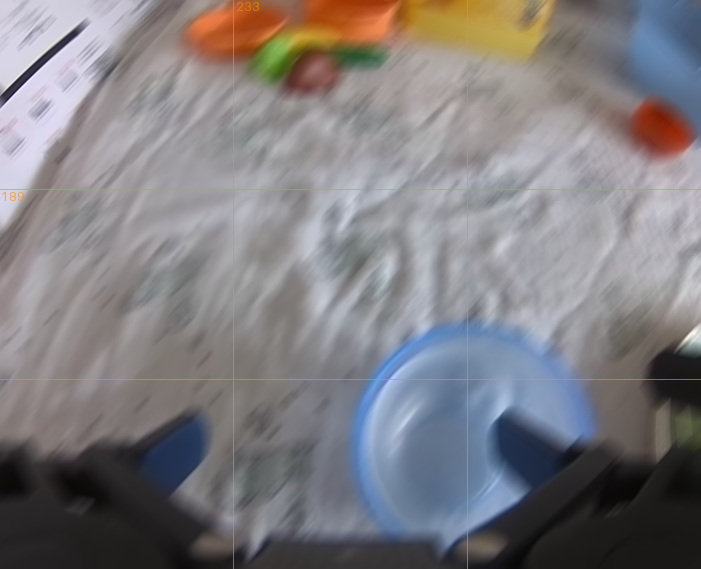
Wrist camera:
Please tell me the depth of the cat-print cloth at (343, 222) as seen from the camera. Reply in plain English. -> The cat-print cloth at (343, 222) lies at roughly 0.274 m from the camera.
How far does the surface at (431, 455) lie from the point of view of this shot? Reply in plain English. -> From the look of it, the surface at (431, 455) is 0.205 m from the camera.
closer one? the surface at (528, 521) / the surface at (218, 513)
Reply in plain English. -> Of the two, the surface at (528, 521) and the surface at (218, 513), the one nearest the camera is the surface at (528, 521).
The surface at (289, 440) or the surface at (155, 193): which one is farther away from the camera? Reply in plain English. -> Comparing the surface at (155, 193) and the surface at (289, 440), the more distant object is the surface at (155, 193).
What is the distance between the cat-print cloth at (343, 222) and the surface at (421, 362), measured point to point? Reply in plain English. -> The 3D distance between the cat-print cloth at (343, 222) and the surface at (421, 362) comes to 0.114 m.
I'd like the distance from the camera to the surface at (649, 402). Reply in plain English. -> The distance between the camera and the surface at (649, 402) comes out to 0.224 m.
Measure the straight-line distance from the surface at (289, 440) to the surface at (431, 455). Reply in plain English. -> The distance of the surface at (289, 440) from the surface at (431, 455) is about 0.069 m.
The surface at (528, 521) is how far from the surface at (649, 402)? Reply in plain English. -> The surface at (649, 402) and the surface at (528, 521) sit about 0.224 m from each other.
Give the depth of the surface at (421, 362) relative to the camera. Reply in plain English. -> The surface at (421, 362) appears at a camera distance of 0.192 m.
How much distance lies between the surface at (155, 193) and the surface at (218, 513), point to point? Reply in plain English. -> A straight line from the surface at (155, 193) to the surface at (218, 513) would be 0.207 m long.
